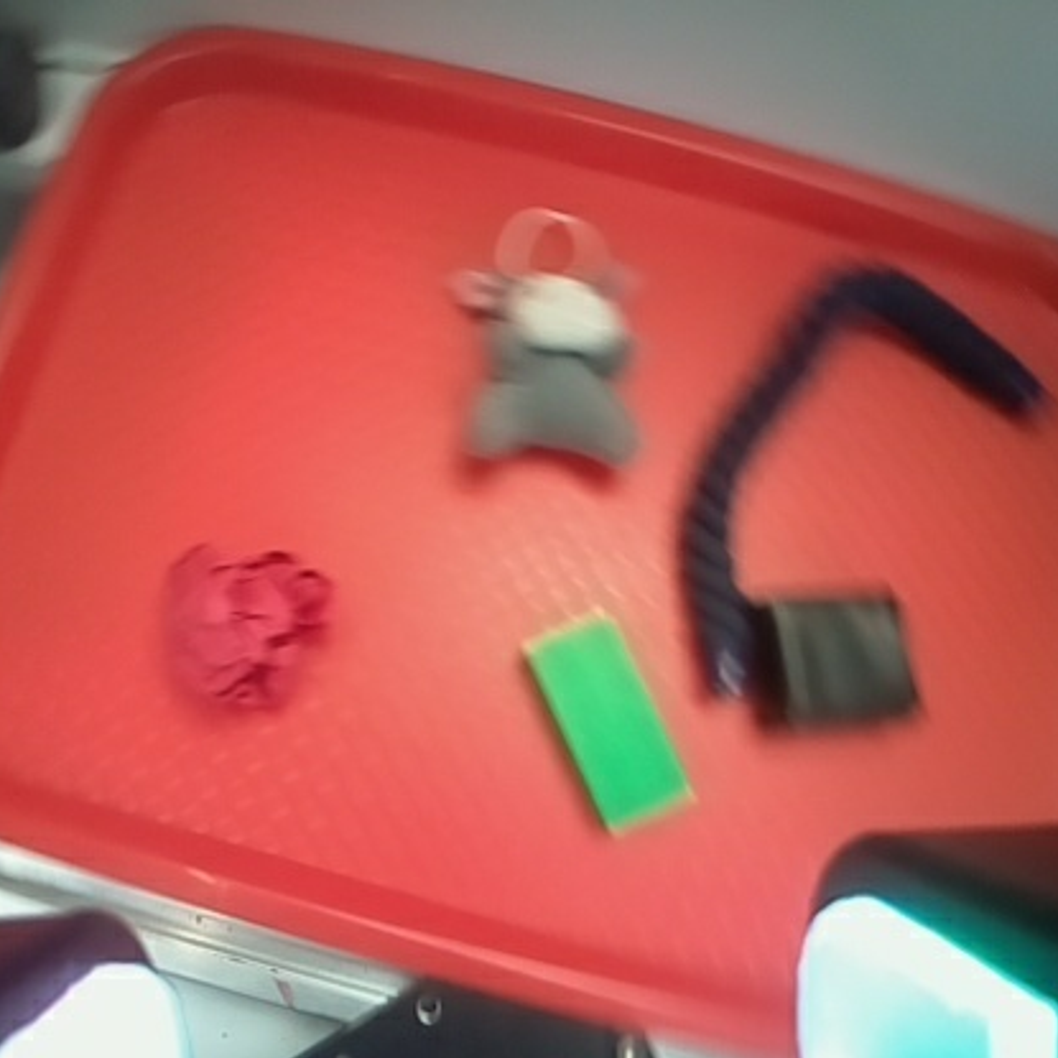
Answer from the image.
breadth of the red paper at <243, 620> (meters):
0.050
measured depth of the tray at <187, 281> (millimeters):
289
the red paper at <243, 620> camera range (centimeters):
25.8
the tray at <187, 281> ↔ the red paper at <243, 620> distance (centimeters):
12.7
